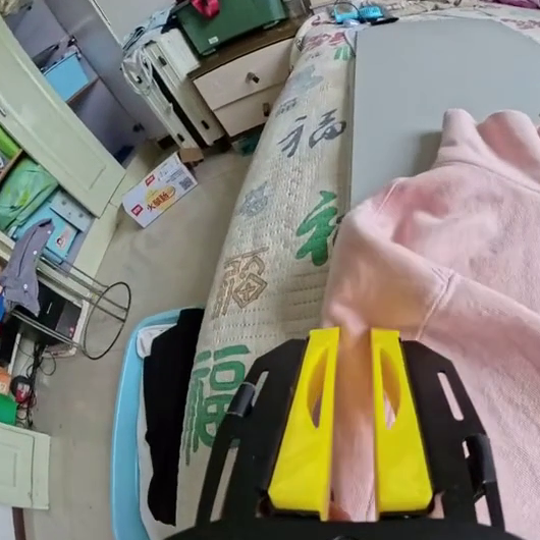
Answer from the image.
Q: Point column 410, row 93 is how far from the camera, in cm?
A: About 36.7 cm.
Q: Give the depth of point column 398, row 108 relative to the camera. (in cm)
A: About 34.8 cm.
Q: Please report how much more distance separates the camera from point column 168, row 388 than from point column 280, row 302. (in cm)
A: About 24.6 cm.
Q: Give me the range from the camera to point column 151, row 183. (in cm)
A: About 155.9 cm.
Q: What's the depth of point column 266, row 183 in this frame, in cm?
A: About 41.5 cm.
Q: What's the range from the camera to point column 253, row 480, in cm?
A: About 5.9 cm.
